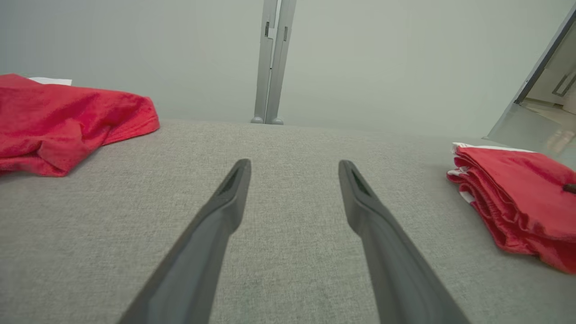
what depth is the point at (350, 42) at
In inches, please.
24.3 inches
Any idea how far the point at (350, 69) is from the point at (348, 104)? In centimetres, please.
11.4 centimetres
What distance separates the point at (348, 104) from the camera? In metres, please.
0.730 metres
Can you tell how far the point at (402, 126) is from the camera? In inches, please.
32.4 inches
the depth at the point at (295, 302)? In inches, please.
5.9 inches
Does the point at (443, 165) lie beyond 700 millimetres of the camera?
no
